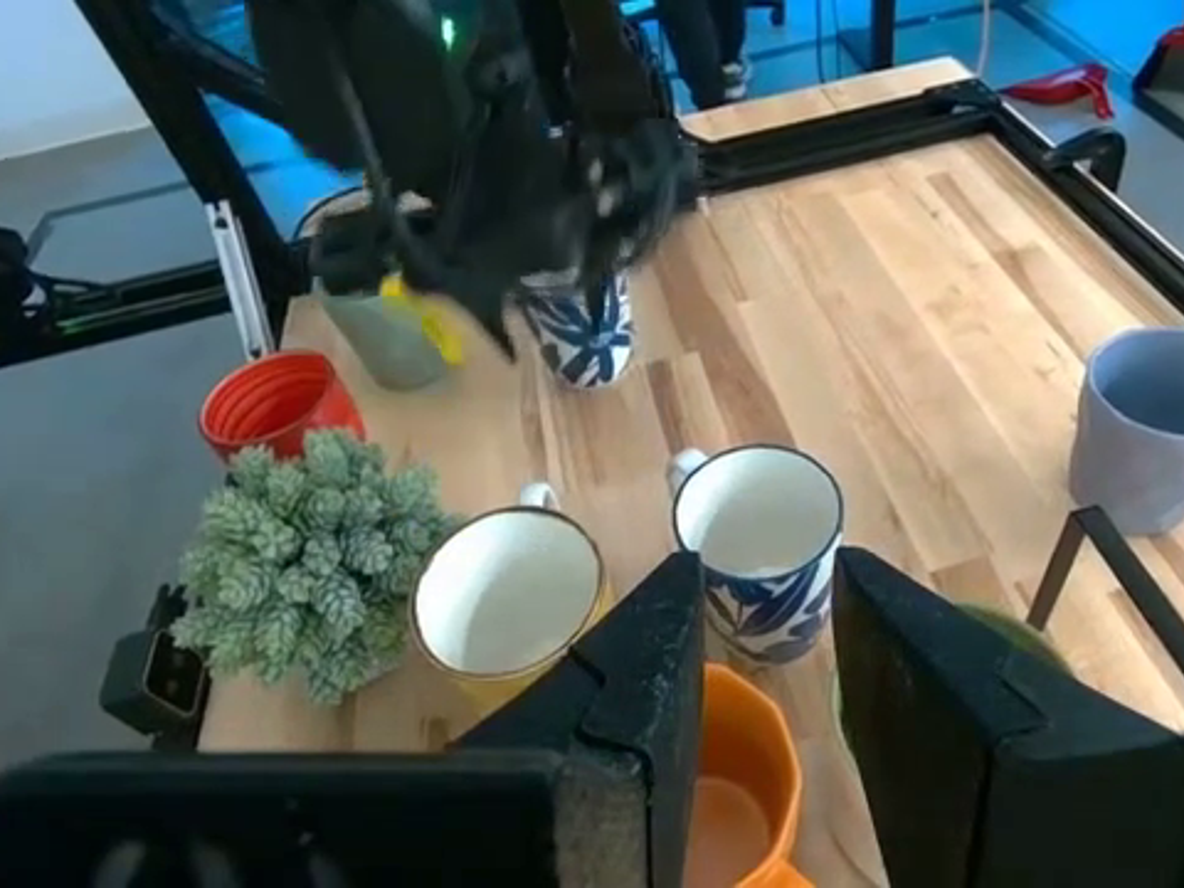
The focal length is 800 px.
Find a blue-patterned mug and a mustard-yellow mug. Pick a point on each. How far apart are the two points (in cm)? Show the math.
Blue-patterned mug: at (758, 497), depth ~ 43.0 cm
Mustard-yellow mug: at (511, 595), depth ~ 41.3 cm
Offset across the image ~ 13.8 cm
Depth offset = 43.0 - 41.3 = 1.7 cm
Distance = sqrt(offset across the image**2 + depth offset**2) = sqrt(13.8**2 + 1.7**2) = 13.9 cm
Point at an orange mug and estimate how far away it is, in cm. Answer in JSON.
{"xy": [746, 780], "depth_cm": 35.9}
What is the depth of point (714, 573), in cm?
37.9
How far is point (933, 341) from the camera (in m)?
0.63
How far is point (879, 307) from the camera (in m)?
0.66
